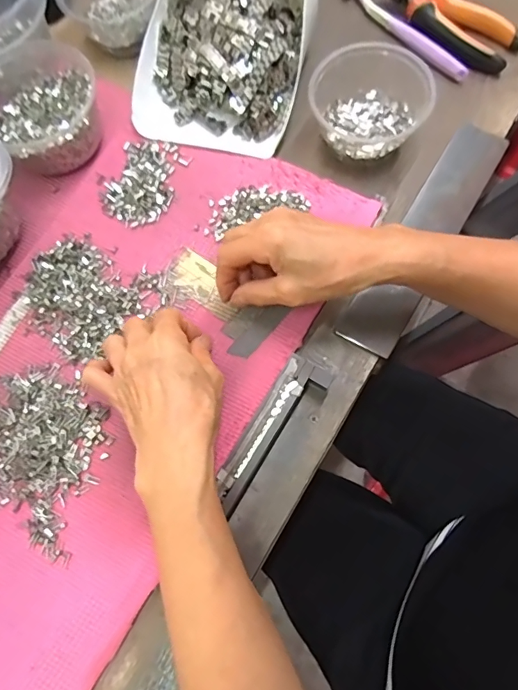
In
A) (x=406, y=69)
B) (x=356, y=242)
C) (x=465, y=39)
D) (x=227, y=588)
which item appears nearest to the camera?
(x=227, y=588)

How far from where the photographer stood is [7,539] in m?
0.335

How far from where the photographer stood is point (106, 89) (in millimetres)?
480

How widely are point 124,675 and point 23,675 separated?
7.1 cm

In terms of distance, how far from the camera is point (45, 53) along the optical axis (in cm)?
45.3

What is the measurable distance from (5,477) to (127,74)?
43.0cm

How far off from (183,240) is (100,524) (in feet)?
0.824

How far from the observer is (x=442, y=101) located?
45.5 cm

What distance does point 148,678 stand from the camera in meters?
0.309

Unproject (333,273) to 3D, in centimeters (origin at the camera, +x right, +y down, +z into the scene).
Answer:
(5.1, -4.8, 31.1)

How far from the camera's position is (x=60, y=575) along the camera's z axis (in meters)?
0.324

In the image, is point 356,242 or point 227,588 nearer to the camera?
point 227,588

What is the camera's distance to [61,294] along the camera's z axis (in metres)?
0.399

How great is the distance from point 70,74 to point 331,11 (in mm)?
299

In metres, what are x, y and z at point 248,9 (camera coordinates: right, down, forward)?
(-0.009, -0.302, 0.427)

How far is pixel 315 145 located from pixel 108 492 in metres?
0.368

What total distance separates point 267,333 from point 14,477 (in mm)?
234

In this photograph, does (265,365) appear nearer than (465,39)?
Yes

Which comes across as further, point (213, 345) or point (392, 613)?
point (392, 613)

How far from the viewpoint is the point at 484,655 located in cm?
26.1

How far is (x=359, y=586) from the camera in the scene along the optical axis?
1.549 feet

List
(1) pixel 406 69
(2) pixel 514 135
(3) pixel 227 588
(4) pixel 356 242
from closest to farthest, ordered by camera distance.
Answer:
(3) pixel 227 588 < (4) pixel 356 242 < (1) pixel 406 69 < (2) pixel 514 135

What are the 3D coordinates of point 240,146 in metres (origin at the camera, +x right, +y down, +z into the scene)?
(-0.017, -0.188, 0.444)
